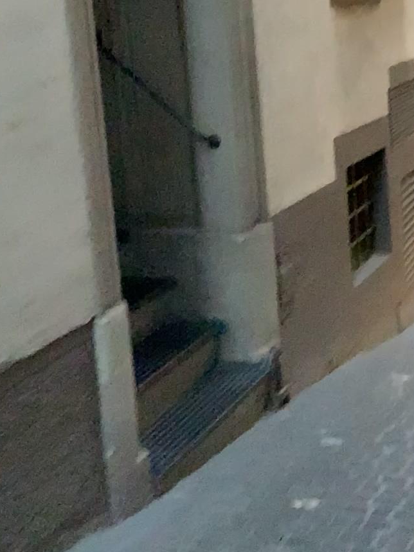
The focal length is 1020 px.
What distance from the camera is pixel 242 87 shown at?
4.39m

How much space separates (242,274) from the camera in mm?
4478

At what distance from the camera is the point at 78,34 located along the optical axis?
3.20 m

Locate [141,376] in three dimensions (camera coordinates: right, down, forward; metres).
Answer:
(-0.26, 0.40, 4.22)

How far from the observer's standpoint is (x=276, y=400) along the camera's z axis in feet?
15.7

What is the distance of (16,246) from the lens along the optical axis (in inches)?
116

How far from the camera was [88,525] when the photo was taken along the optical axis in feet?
11.0

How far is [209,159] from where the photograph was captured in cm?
443

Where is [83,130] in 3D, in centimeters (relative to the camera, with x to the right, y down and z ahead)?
(-40, -47, 329)

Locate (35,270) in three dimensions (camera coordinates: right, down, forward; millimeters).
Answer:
(-496, -21, 3043)

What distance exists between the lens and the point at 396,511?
355cm

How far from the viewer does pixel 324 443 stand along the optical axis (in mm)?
4244
